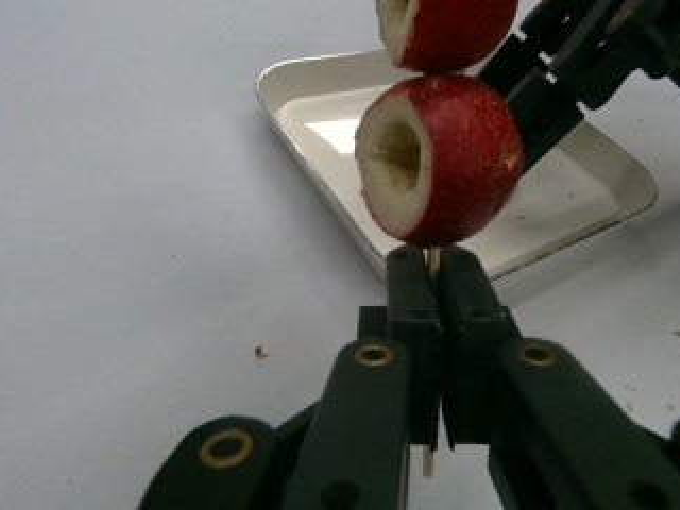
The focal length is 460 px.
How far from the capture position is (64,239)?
0.542ft

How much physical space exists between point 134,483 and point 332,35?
26.8 centimetres

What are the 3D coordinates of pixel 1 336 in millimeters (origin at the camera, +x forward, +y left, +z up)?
(140, 96, -23)

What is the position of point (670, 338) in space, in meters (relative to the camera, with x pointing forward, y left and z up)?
(0.163, -0.125, -0.032)

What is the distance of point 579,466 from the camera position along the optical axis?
0.046 metres

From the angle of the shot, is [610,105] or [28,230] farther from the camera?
[610,105]

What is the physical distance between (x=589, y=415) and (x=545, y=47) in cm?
18.2

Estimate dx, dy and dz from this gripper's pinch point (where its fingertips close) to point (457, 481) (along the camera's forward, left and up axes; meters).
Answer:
(0.011, -0.013, -0.055)

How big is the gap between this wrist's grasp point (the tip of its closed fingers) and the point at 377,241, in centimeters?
6.6

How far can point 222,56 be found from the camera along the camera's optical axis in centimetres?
25.9

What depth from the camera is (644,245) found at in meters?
0.198

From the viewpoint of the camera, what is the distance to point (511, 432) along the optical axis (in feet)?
0.214

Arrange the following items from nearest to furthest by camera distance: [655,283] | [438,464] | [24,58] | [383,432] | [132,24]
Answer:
[383,432]
[438,464]
[655,283]
[24,58]
[132,24]

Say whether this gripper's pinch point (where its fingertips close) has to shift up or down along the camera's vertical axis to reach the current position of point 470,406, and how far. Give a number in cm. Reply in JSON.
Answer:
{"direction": "down", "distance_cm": 1.7}

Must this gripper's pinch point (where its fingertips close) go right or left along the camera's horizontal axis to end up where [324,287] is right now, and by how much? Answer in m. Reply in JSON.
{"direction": "left", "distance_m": 0.025}

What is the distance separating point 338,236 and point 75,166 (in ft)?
0.351

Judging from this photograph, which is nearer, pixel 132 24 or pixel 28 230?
pixel 28 230

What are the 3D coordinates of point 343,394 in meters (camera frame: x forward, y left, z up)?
(0.061, -0.001, -0.018)

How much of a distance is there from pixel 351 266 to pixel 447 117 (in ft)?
0.354

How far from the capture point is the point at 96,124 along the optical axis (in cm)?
20.8

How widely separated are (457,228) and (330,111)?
6.72 inches

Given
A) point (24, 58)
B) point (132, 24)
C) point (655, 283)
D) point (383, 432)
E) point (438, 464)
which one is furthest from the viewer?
point (132, 24)

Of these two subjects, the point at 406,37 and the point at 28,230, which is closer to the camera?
the point at 406,37

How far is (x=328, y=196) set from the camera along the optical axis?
16.9 centimetres

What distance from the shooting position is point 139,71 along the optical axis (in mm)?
239

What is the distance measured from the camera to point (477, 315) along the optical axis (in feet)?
0.240
